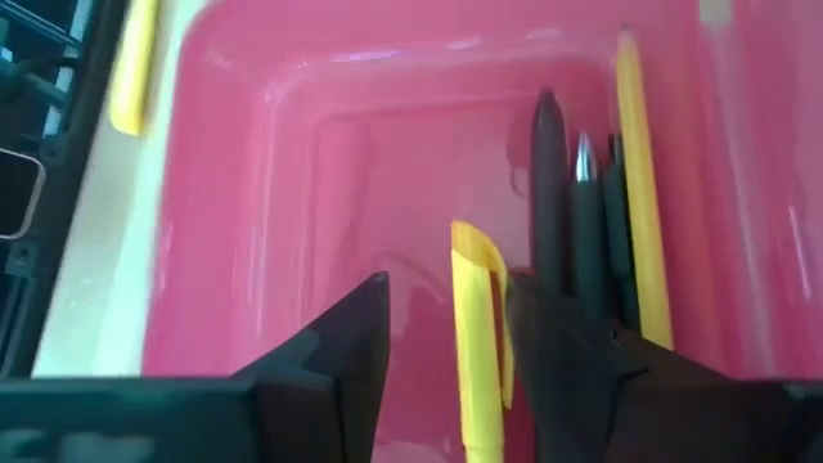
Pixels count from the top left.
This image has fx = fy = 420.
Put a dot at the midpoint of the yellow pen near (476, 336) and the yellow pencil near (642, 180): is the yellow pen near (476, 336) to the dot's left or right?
left
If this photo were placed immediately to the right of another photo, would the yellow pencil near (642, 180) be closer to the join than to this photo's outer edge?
no
